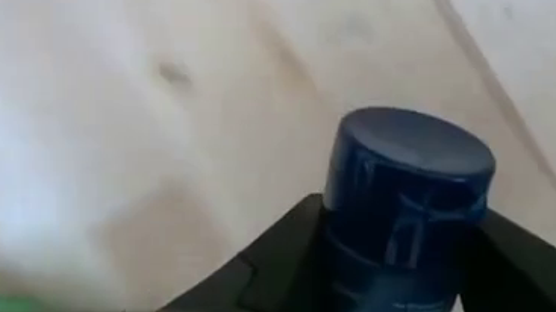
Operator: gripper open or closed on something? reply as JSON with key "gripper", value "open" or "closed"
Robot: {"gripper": "closed"}
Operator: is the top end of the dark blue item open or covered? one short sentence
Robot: The top end is covered.
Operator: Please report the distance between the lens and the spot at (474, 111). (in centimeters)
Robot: 12.8
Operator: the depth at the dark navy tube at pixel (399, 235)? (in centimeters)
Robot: 8.2
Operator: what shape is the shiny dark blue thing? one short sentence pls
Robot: It's a cylinder with a flat, round top.
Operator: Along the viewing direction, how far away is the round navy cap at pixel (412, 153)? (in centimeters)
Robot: 8.3
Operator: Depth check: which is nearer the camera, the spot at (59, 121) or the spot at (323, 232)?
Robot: spot at (323, 232)
